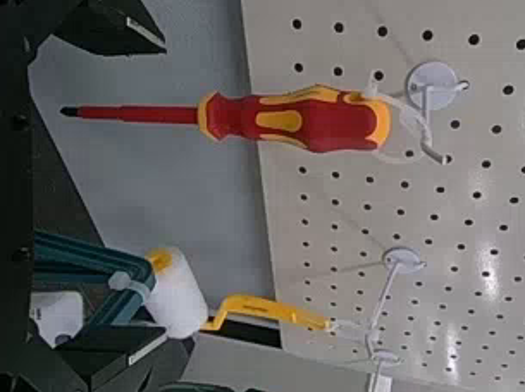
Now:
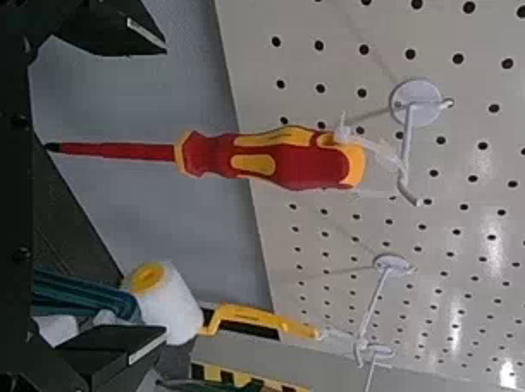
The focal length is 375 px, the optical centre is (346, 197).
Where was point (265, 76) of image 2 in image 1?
[284, 59]
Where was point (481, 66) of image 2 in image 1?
[496, 47]
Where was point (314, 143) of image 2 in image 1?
[341, 100]
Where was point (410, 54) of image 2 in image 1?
[427, 35]
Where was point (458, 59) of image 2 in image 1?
[474, 40]
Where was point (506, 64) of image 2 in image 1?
[521, 44]
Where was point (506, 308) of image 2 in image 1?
[517, 307]
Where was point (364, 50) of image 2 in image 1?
[382, 32]
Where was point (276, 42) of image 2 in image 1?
[297, 24]
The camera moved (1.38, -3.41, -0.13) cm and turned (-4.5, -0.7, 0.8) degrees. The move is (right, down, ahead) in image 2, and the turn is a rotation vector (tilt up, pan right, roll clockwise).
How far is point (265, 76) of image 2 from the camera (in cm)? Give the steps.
Match in image 1: (284, 59)
Lens distortion: small
With the camera's turn undone = (284, 59) rotated by (4.5, 0.7, -0.8) degrees = (285, 26)
Disparity in y = 26 - 76 = -50 px
Pixels from centre = 26 - 197 = -171 px
Depth = (focal length × move down - pixels from centre × move ahead) / disparity = (375 × (-3.41) - (-171) × (-0.13)) / (-50) = (-1278.75 - 22.23) / (-50) = -1300.98 / (-50) = 26.0 cm
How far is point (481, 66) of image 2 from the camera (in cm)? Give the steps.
Match in image 1: (496, 47)
Lens distortion: small
With the camera's turn undone = (496, 47) rotated by (4.5, 0.7, -0.8) degrees = (504, 9)
Disparity in y = 9 - 66 = -57 px
Pixels from centre = 9 - 197 = -188 px
Depth = (focal length × move down - pixels from centre × move ahead) / disparity = (375 × (-3.41) - (-188) × (-0.13)) / (-57) = (-1278.75 - 24.44) / (-57) = -1303.19 / (-57) = 22.9 cm
